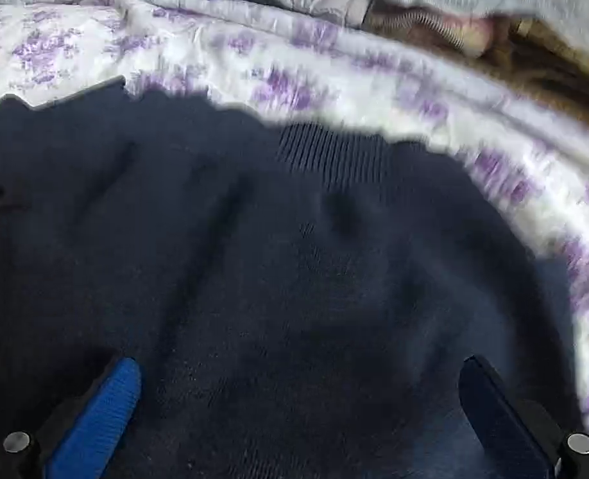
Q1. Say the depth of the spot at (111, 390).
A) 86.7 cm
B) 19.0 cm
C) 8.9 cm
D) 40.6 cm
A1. C

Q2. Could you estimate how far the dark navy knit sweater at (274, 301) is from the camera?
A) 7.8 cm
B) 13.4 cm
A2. B

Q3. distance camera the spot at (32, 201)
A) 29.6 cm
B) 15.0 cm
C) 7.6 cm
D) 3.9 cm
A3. B

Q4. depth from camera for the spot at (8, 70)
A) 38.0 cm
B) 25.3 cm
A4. B

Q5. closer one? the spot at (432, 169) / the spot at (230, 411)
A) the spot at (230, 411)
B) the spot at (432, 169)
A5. A

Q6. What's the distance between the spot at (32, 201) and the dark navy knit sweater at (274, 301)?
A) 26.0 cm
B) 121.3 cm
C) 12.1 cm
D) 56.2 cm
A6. C

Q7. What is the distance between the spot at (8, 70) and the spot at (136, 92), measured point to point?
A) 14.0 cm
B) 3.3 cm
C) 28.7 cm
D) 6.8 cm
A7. A

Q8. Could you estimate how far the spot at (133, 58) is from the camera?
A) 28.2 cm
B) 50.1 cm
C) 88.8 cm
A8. A

